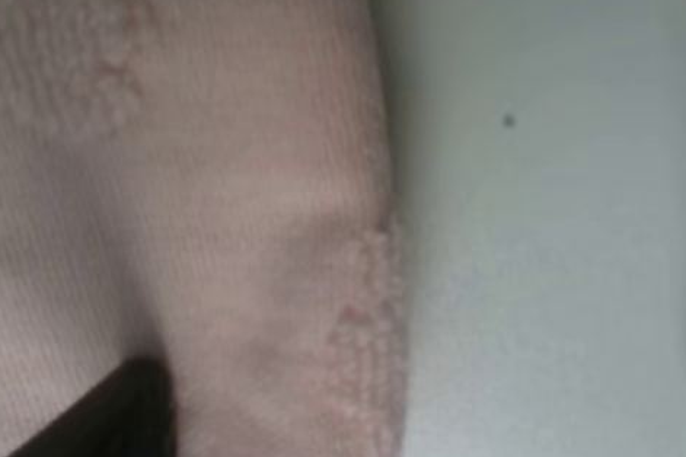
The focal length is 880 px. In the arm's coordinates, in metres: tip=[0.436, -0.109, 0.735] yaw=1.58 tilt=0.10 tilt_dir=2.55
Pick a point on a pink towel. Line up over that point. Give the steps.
Pink towel: at (163, 168)
Spot straight below the gripper: (431, 372)
Error right in the picture: about -0.032 m
Error up in the picture: about 0.036 m
Picture right, in the arm's axes = (cos(yaw), sin(yaw)) = (cos(1.58), sin(1.58)) = (-0.009, 1.000)
Picture up, in the arm's axes = (-sin(yaw), cos(yaw)) = (-1.000, -0.009)
Move = error right * picture right + error up * picture up = -0.032 * (-0.009, 1.000) + 0.036 * (-1.000, -0.009) = (-0.036, -0.032) m
Target = tip + move = (0.436, -0.109) + (-0.036, -0.032) = (0.400, -0.141) m
Length of the move = sqrt((-0.036)^2 + (-0.032)^2) = 0.048 m
Lined up to begin with (within 0.02 m)? 0.048 >= 0.02, so no
